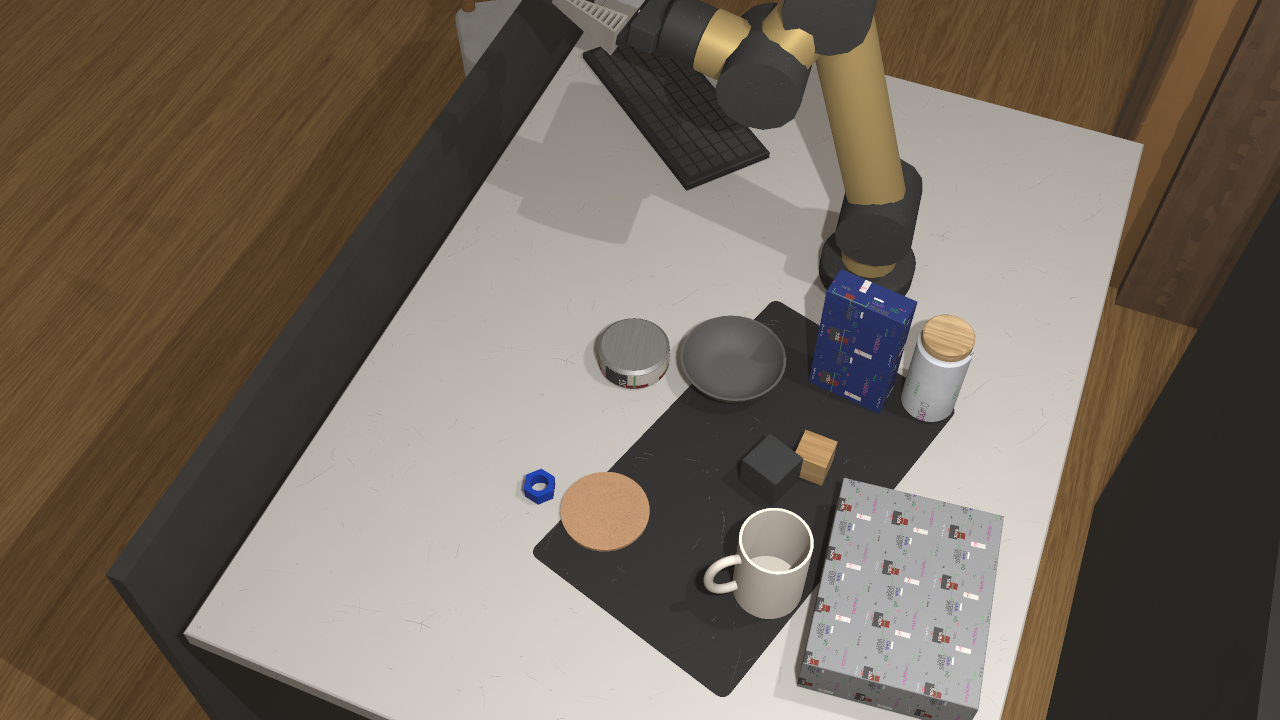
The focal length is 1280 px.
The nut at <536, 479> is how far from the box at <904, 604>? 42 cm.
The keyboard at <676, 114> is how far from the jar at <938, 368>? 58 cm.
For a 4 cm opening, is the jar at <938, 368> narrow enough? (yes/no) No.
